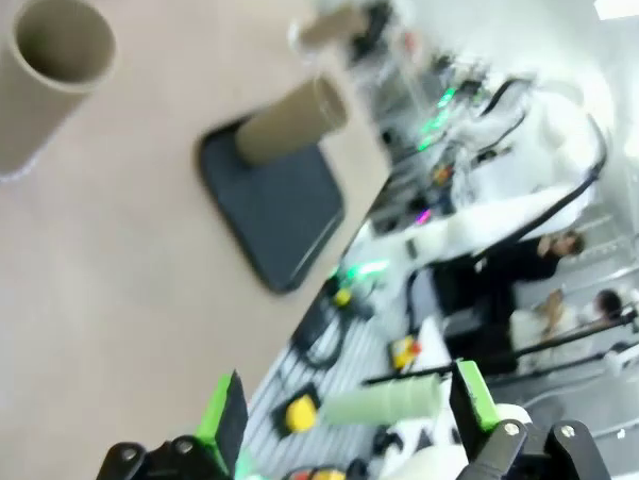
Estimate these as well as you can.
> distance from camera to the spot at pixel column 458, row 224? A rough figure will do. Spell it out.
Thirty-eight inches.
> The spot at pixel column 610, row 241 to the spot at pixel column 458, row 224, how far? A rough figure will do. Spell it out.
One hundred sixty inches.
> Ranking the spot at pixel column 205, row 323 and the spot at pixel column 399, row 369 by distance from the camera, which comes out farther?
The spot at pixel column 399, row 369.
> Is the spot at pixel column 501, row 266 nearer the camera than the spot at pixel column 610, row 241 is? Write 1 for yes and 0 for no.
1
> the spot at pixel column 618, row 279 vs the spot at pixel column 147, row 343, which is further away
The spot at pixel column 618, row 279.
